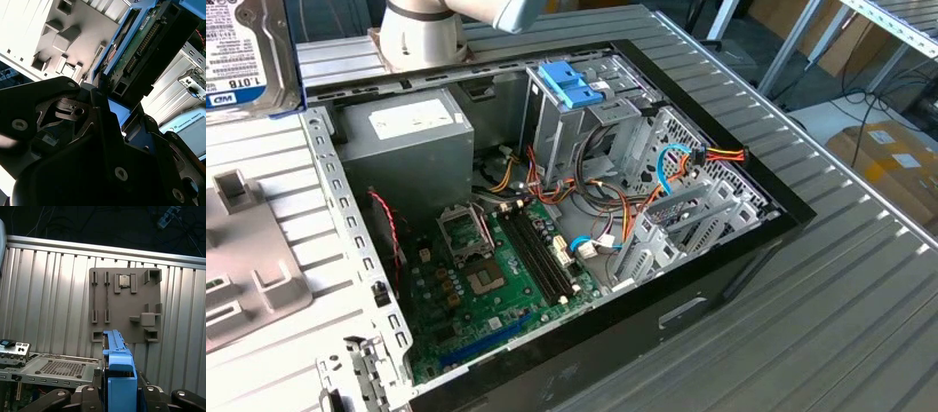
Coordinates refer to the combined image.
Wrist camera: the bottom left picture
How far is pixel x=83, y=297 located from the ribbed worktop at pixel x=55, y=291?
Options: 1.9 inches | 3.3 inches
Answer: 3.3 inches
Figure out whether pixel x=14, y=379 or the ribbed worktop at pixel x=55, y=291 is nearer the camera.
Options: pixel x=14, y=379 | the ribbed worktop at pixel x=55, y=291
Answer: pixel x=14, y=379
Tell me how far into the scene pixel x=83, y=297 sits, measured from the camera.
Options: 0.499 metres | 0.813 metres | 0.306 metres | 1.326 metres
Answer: 0.499 metres
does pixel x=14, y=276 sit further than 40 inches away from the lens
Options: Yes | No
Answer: No
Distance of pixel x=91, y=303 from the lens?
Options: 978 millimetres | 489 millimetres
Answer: 489 millimetres
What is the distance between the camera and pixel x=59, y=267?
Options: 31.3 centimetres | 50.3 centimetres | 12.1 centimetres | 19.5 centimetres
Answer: 50.3 centimetres
